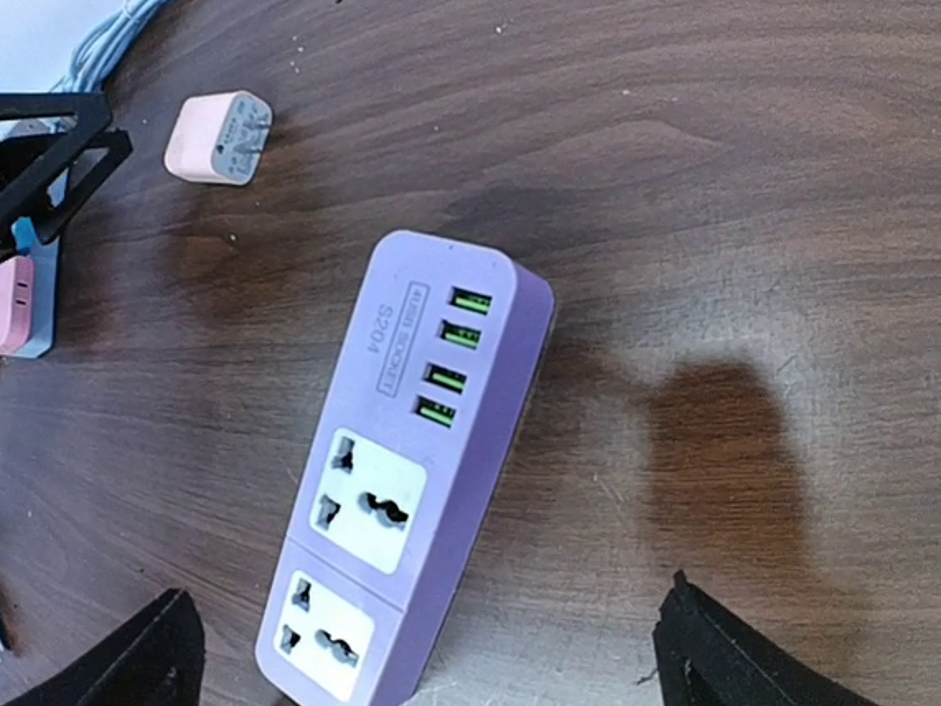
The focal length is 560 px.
1. Splitting the photo into two halves along a vertical line through the gripper, is the plug near [216, 139] missing from the left or right part?
A) right
B) left
A
2. To carry something from the strip near [414, 482] over to the plug near [216, 139], which direction in the camera image does the arm travel, left or right?
A) left
B) right
A
3. Which fits the blank to make this false, farther from or closer to: 'the strip near [414, 482] is ___ the camera than the plug near [216, 139]'?
A) closer to
B) farther from
B
